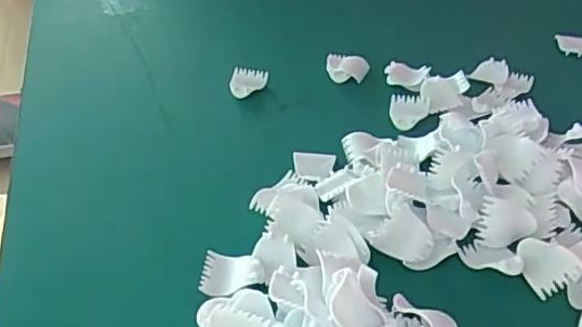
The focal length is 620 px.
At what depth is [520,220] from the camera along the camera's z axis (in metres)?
0.512

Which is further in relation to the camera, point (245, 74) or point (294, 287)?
point (245, 74)

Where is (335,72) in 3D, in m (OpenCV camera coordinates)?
(0.052, -0.106, 0.721)

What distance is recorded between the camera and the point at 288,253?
0.479 meters

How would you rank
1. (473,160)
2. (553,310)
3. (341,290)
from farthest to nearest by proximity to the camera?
(473,160) > (553,310) > (341,290)

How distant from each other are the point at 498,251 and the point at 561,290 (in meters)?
0.054

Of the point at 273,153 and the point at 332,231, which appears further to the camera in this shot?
the point at 273,153

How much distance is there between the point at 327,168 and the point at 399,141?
88 mm

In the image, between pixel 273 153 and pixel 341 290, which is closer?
pixel 341 290

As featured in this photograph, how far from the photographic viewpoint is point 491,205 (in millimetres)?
506

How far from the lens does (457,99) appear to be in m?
0.671

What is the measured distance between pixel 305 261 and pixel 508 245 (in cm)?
16.5

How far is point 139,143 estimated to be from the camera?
0.650 metres

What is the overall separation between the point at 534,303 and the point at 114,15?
0.592 meters

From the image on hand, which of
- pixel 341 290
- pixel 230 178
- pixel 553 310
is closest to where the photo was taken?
pixel 341 290

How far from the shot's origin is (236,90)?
0.675m

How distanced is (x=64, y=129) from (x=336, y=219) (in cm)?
31.6

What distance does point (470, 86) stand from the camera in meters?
0.704

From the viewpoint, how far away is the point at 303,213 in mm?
500

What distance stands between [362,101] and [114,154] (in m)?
0.286

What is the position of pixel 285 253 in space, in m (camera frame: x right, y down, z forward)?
(-0.005, 0.069, 0.479)

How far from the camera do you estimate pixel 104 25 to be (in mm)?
788

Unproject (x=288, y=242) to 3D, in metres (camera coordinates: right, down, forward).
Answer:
(-0.002, 0.061, 0.482)
